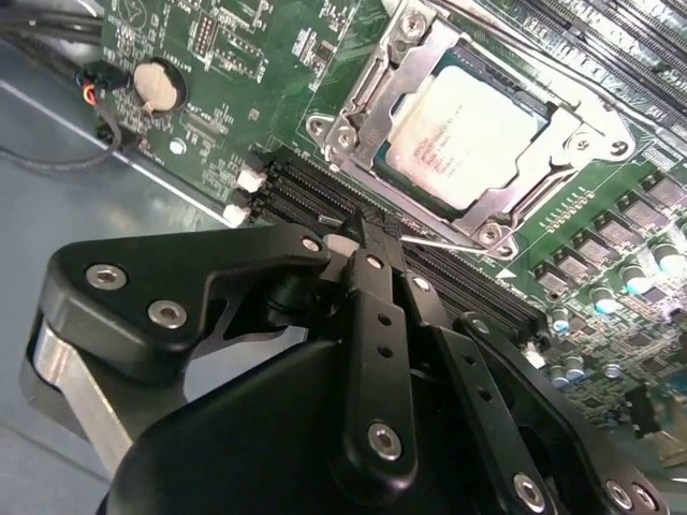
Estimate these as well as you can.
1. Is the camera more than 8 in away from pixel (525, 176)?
No.
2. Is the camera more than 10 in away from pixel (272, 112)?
No.
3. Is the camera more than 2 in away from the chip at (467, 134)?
Yes.
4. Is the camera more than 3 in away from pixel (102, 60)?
Yes.
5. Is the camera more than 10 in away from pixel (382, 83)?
No.
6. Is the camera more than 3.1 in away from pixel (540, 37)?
Yes.
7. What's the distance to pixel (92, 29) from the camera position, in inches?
About 7.3 in.
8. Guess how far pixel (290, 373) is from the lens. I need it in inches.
About 3.0 in.
